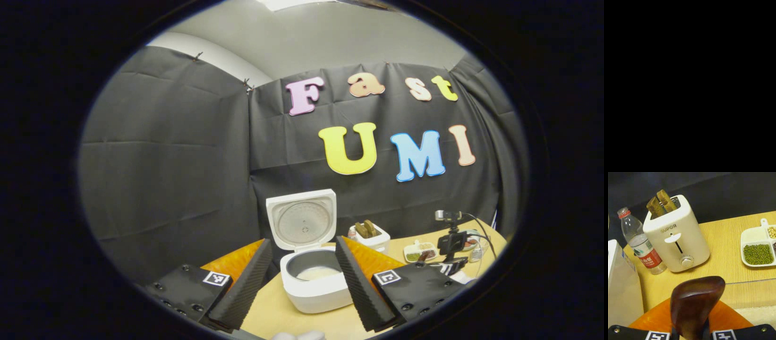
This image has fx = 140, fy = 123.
Say whether the bean tray at pixel [772, 249] sits closer to the lens than the wooden spoon at pixel [695, 303] does.
nope

Please report the distance between the lens and point [657, 312].
4.1in.

Estimate the depth separation of point [727, 209] relative to point [636, 296].
Point [727, 209] sits 10.1in further back.

Need the farther of point [718, 219] and point [705, 323] from the camera.
Point [718, 219], I'd say.

Tell me the distance from the viewpoint to point [629, 172].
It's roughly 17.7in from the lens.

